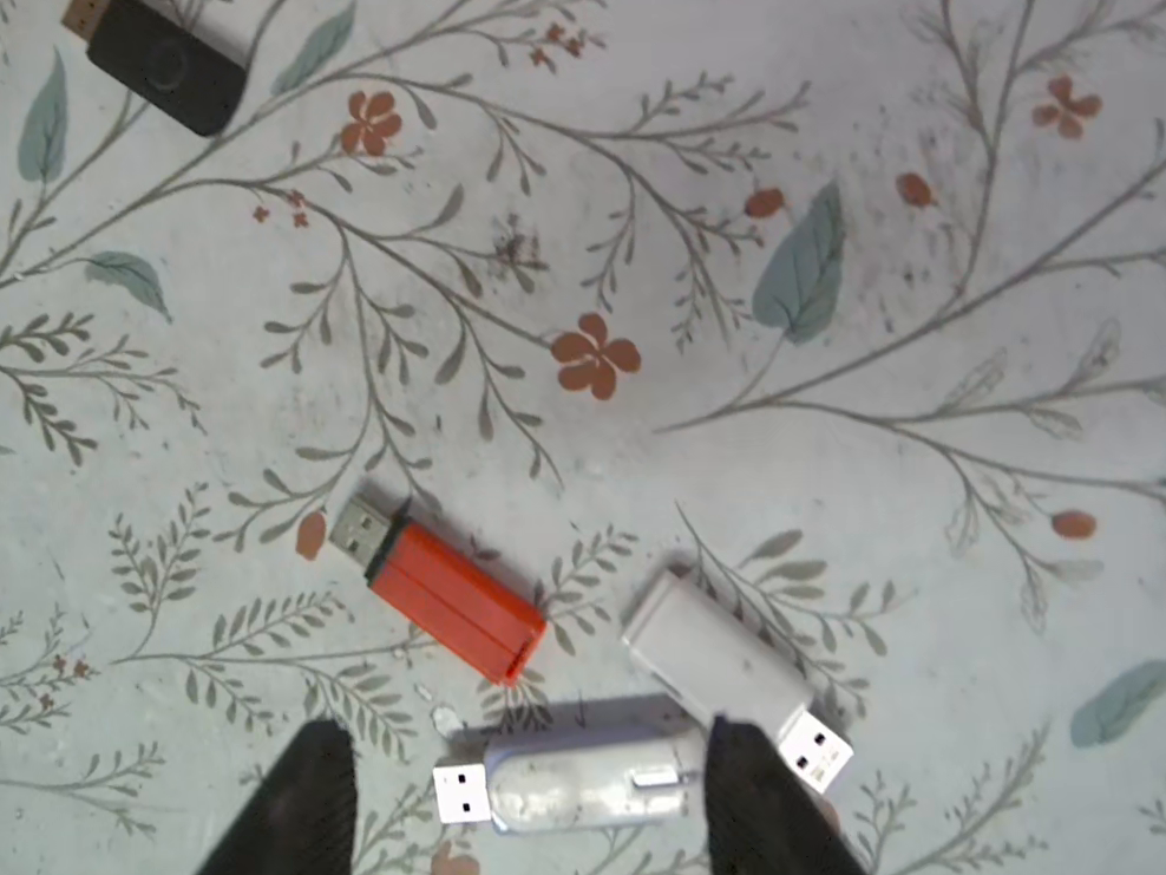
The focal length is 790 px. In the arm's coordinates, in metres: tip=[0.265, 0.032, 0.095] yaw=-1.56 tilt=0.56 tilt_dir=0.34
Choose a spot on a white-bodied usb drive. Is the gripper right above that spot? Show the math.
White-bodied usb drive: at (718, 660)
Where the gripper would land: (607, 588)
Error right in the image ≈ 0.024 m
Error up in the image ≈ -0.010 m
Image right, in the arm's axes = (cos(yaw), sin(yaw)) = (cos(-1.56), sin(-1.56)) = (0.011, -1.000)
Image up, in the arm's axes = (-sin(yaw), cos(yaw)) = (1.000, 0.011)
Move = error right × image right + error up × image up = 0.024 × (0.011, -1.000) + (-0.010) × (1.000, 0.011) = (-0.010, -0.024) m
Goal = tip + move = (0.265, 0.032) + (-0.010, -0.024) = (0.255, 0.008) m
Distance to move = √((-0.010)² + (-0.024)²) = 0.026 m
Lined up (within 0.02 m)? 0.026 ≥ 0.02, so no
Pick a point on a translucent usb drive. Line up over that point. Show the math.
Translucent usb drive: at (572, 781)
Where the gripper would land: (607, 588)
Error right in the image ≈ -0.006 m
Error up in the image ≈ -0.036 m
Image right, in the arm's axes = (cos(yaw), sin(yaw)) = (cos(-1.56), sin(-1.56)) = (0.011, -1.000)
Image up, in the arm's axes = (-sin(yaw), cos(yaw)) = (1.000, 0.011)
Move = error right × image right + error up × image up = -0.006 × (0.011, -1.000) + (-0.036) × (1.000, 0.011) = (-0.036, 0.006) m
Goal = tip + move = (0.265, 0.032) + (-0.036, 0.006) = (0.229, 0.038) m
Distance to move = √((-0.036)² + 0.006²) = 0.036 m
Lined up before the move (within 0.02 m)? 0.036 ≥ 0.02, so no
